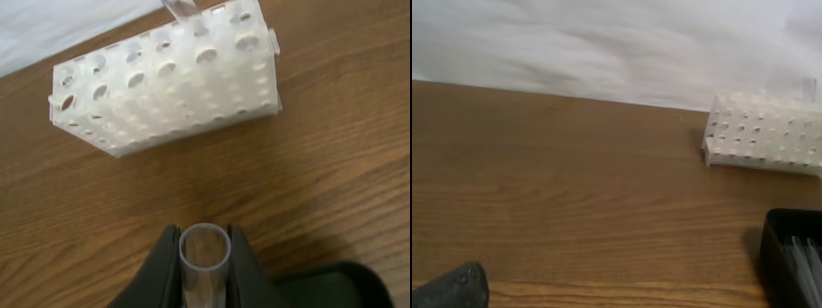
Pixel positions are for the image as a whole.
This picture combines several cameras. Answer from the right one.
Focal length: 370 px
> How far off is the white backdrop at (591, 16) from whoever took this picture? Tell me briefly.
The white backdrop at (591, 16) is at a depth of 57.2 centimeters.
> Given pixel (546, 246) and pixel (446, 183), return the one farther from the camera. Tell me briefly.
Of pixel (546, 246) and pixel (446, 183), the camera is farther from pixel (446, 183).
> Which object, pixel (753, 272) or pixel (457, 25), has more distance to the camera? Tell me briefly.
Out of pixel (753, 272) and pixel (457, 25), the one further from the camera is pixel (457, 25).
> Depth reading at pixel (659, 301)? Tell me briefly.
From the lens, pixel (659, 301) is about 30.0 centimeters away.
> Any idea how far pixel (801, 88) is from the white backdrop at (591, 16)? Tell me briefly.
Measured point to point, pixel (801, 88) and the white backdrop at (591, 16) are 39.0 centimeters apart.
> Depth to pixel (801, 88), please. Tell me briefly.
Pixel (801, 88) has a depth from the camera of 62.6 centimeters.
